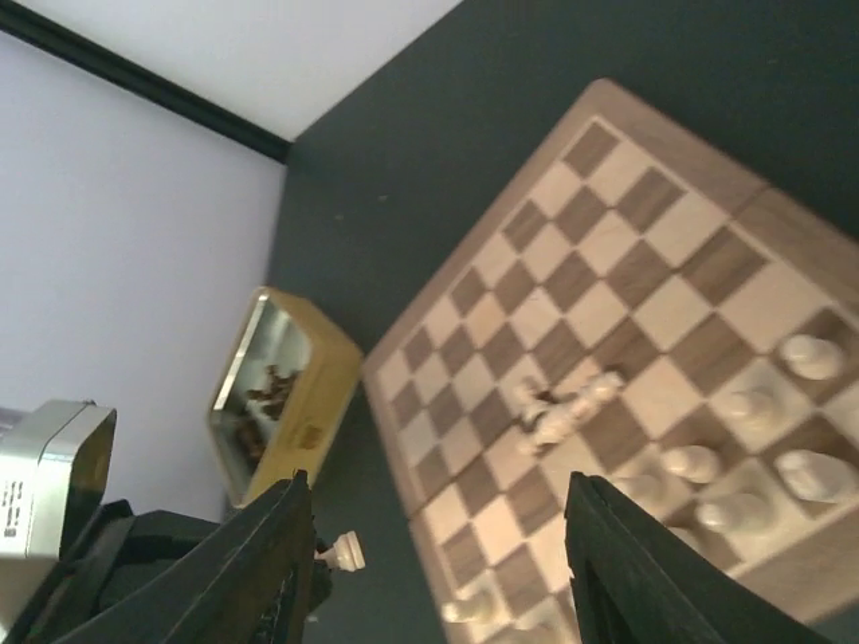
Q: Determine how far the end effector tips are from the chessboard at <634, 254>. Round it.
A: roughly 23 cm
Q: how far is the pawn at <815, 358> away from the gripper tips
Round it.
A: roughly 18 cm
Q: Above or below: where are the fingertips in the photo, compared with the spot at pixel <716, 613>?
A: above
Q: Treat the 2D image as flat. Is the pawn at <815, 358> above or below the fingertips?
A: above
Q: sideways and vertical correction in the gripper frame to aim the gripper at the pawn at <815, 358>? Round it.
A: right by 14 cm / down by 3 cm
